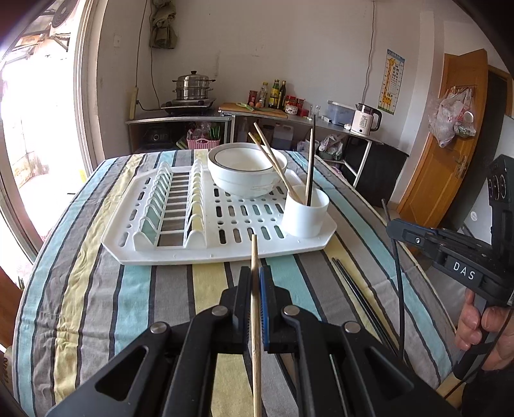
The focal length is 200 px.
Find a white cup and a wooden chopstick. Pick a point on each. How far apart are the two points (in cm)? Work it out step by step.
White cup: at (302, 220), depth: about 28.8 cm
Wooden chopstick: at (256, 320), depth: about 10.8 cm
Difference in the image plane: about 9.2 cm
Depth difference = 28.8 - 10.8 = 18.0 cm
Total distance = sqrt(difference in the image plane^2 + depth difference^2) = sqrt(9.2^2 + 18.0^2) = 20.2 cm
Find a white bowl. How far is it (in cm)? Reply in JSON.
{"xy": [233, 175], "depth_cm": 31.6}
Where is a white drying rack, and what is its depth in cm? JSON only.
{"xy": [172, 216], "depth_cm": 32.0}
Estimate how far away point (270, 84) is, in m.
1.32
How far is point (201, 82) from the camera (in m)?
1.06
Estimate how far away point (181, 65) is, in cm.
115.0
